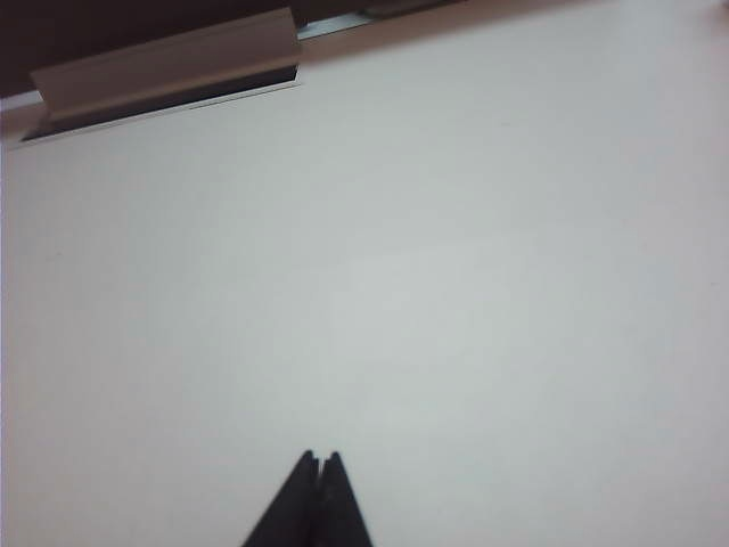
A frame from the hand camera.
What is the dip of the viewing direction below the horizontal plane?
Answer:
~41°.
